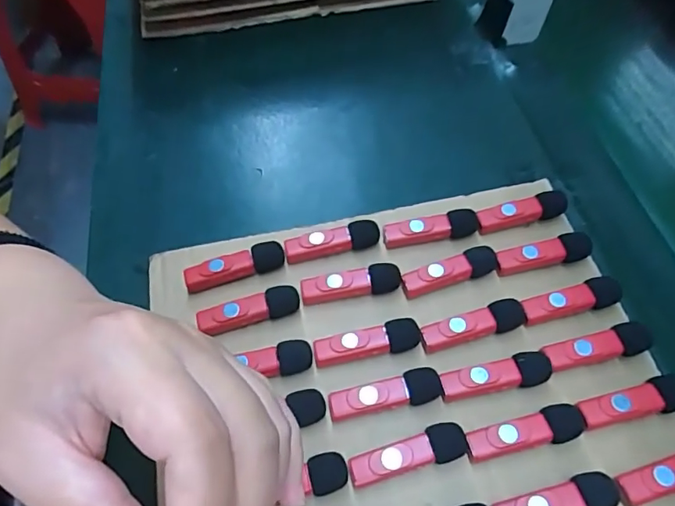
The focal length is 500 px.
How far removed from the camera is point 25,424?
148mm

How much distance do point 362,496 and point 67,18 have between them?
5.444 feet

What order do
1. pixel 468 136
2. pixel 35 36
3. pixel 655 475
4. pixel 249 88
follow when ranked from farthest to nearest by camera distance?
pixel 35 36 → pixel 249 88 → pixel 468 136 → pixel 655 475

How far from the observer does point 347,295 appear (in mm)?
323

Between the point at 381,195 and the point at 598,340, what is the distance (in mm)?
175

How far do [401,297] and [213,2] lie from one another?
339mm

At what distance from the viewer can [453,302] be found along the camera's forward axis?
13.14 inches

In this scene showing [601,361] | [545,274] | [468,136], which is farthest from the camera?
[468,136]

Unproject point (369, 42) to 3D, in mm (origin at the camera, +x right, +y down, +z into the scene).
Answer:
(32, -208, 491)

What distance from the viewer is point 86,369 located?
0.14 metres

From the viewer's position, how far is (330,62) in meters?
0.48

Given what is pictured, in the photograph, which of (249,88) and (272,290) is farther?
(249,88)

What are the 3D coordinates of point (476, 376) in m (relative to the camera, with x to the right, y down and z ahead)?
(0.080, 0.071, 0.286)

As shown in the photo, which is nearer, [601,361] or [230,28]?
[601,361]

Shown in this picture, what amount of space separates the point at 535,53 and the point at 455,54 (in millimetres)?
75

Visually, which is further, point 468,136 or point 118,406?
point 468,136

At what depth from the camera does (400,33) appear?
495 mm

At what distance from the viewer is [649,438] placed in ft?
0.92

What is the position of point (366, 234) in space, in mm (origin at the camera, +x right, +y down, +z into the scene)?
(20, -13, 345)

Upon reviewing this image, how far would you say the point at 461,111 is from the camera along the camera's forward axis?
0.42 meters

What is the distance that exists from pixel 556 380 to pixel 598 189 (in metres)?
0.16

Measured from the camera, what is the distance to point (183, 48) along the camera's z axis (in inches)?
18.99

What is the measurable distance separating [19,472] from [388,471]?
173 mm
